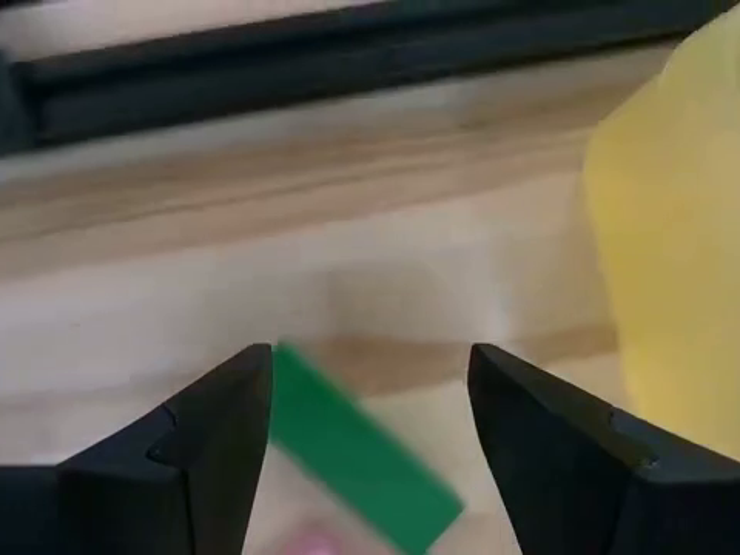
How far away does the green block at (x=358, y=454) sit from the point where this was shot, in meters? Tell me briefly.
0.162 m, roughly.
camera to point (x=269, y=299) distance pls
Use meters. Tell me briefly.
Point (x=269, y=299) sits about 0.161 m away.
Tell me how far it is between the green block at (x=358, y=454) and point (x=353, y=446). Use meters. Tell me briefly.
Straight line: 0.003 m.
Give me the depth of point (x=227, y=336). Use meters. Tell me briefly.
Looks like 0.160 m.
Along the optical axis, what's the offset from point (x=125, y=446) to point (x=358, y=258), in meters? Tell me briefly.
Something like 0.103 m.
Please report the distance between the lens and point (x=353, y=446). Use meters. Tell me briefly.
That's 0.162 m.
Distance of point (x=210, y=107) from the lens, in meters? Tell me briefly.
Somewhere near 0.154 m.
